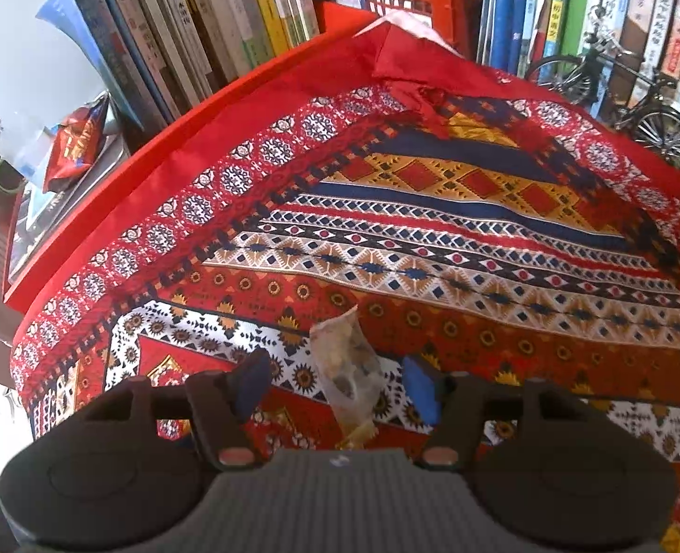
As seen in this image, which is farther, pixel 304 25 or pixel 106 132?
pixel 304 25

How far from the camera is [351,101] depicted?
26.8 cm

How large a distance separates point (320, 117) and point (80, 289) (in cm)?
25.9

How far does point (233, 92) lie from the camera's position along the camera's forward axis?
0.285 metres

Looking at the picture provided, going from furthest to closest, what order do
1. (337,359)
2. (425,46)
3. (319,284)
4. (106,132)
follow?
(106,132) > (425,46) > (319,284) > (337,359)

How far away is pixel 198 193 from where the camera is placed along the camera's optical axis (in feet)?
0.867

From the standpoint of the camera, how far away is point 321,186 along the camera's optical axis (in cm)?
25.1

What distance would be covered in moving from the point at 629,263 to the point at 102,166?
1.494 feet

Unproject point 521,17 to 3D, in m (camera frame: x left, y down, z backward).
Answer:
(-0.157, -0.223, -0.209)

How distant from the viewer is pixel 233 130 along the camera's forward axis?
0.276 meters

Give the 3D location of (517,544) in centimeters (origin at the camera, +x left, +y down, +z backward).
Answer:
(-2.6, 3.9, -3.4)

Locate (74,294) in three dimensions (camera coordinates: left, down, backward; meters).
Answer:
(0.240, 0.017, -0.249)

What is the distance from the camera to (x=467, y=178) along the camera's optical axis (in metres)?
0.229

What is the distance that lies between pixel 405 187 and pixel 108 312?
256 millimetres

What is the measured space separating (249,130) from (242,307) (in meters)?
0.155

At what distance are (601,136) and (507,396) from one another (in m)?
0.252

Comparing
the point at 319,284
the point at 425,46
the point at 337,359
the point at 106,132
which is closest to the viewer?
the point at 337,359

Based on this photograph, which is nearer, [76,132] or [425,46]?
[425,46]

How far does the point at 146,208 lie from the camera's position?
0.264 metres

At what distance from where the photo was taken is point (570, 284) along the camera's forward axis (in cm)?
17.9

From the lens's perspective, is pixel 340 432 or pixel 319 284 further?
pixel 319 284

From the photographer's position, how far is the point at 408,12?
28.4 cm

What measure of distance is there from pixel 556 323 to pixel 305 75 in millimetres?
282
